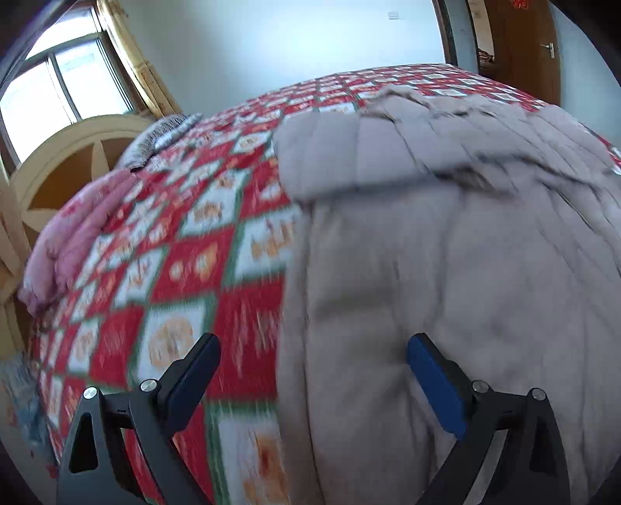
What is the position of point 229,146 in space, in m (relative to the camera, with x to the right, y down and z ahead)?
(-0.188, -0.273, 0.467)

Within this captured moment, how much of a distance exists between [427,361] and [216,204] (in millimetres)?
305

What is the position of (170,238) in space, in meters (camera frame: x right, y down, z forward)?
(-0.190, -0.039, 0.278)

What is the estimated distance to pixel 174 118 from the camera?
3.457 ft

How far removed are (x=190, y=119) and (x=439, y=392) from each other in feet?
5.322

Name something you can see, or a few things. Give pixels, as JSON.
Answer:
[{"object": "pink quilt", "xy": [74, 233]}, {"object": "puffy beige coat", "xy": [446, 253]}, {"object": "window", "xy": [51, 93]}]

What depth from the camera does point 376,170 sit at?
0.520 feet

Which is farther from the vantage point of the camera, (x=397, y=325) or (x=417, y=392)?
(x=397, y=325)

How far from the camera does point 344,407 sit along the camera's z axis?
9.3cm

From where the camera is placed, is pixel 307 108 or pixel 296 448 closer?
pixel 296 448

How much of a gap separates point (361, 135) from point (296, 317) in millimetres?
193

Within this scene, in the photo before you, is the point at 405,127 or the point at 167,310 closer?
the point at 167,310

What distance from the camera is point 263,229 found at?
0.767ft

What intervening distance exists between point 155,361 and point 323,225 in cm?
17.7

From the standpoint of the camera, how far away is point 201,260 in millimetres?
229

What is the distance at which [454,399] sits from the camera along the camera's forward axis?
58 millimetres

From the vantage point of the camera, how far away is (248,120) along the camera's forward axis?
1.986 ft

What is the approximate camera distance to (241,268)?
20.6 centimetres
